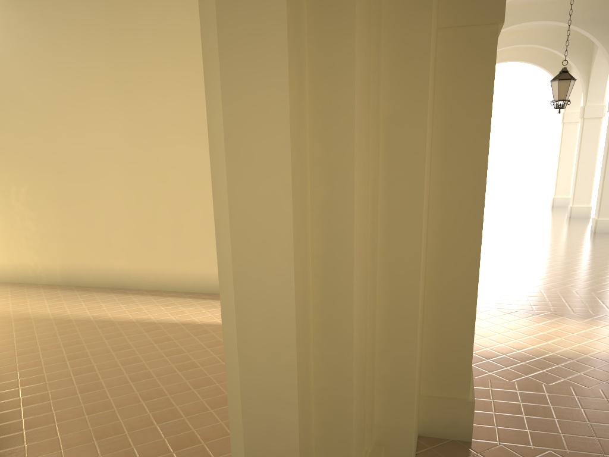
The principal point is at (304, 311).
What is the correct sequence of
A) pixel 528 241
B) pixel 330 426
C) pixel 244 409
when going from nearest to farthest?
pixel 244 409, pixel 330 426, pixel 528 241

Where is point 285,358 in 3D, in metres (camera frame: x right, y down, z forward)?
(-0.11, 0.26, 2.90)

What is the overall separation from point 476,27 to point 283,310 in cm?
287

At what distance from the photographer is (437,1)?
146 inches

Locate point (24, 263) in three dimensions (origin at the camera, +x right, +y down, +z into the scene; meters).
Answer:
(-6.13, -1.06, 11.41)

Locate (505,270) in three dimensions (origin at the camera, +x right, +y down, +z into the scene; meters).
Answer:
(4.53, -0.93, 11.73)

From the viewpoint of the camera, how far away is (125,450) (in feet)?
16.2

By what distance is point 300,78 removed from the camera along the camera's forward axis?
2635 millimetres

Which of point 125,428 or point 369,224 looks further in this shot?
point 125,428

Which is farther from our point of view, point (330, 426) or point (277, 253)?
point (330, 426)

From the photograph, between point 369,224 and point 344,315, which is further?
point 369,224

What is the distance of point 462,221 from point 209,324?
510 cm

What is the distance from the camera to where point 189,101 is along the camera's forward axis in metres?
9.38

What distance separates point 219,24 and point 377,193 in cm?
149

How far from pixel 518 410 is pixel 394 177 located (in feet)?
10.7

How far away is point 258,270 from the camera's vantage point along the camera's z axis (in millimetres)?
2787

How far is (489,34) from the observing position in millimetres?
3998

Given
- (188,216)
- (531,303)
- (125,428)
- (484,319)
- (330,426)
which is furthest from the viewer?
(188,216)

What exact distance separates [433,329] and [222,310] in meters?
2.27

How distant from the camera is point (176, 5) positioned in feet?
29.3

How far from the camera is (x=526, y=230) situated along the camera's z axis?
1712 cm

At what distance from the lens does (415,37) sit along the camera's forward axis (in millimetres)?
3254

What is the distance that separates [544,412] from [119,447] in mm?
4333
